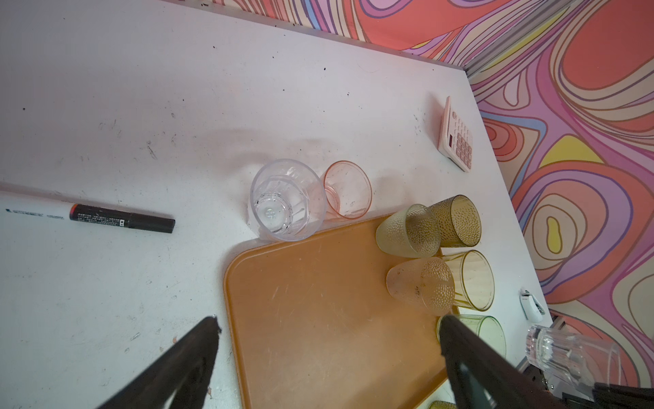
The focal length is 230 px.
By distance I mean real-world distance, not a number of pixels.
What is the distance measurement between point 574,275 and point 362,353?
65.3 centimetres

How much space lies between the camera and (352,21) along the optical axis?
1.556 ft

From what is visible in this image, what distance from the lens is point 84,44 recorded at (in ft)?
0.85

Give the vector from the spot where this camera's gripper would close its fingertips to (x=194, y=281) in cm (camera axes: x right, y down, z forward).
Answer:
(-15.0, 3.3, 16.4)

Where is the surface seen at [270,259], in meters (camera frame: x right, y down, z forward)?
(-0.075, 0.071, 0.299)

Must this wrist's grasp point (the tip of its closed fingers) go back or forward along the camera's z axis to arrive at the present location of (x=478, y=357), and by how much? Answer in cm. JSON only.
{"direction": "back", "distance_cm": 2.3}

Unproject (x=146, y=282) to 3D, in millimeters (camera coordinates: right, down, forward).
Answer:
(-190, 79, 238)

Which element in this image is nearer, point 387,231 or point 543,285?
point 387,231

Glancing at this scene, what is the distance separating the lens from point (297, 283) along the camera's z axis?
0.31 metres

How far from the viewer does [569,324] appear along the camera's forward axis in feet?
2.04

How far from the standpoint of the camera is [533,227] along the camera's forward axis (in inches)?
25.91

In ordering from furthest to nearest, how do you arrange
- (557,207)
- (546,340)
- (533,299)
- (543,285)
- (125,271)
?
(543,285) → (557,207) → (533,299) → (546,340) → (125,271)

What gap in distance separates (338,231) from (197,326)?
0.28m

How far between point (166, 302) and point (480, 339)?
0.929 ft

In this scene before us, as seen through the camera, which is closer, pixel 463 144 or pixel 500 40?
pixel 463 144

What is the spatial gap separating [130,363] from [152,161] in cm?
19.5

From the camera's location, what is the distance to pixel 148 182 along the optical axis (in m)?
0.26

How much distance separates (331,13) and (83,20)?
371 mm

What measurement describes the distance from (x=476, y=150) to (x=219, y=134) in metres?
0.63

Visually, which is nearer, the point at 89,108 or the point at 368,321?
the point at 89,108

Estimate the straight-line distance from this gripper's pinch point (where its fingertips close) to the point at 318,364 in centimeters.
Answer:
25.1

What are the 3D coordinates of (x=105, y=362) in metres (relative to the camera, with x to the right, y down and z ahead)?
(-0.208, 0.139, 0.213)

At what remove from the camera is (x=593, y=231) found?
55.9 centimetres

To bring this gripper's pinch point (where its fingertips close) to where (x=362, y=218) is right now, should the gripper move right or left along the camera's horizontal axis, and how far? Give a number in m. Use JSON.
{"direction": "right", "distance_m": 0.058}

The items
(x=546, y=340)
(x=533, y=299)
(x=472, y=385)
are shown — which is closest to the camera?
(x=472, y=385)

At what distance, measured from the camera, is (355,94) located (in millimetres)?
447

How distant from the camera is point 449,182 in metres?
0.53
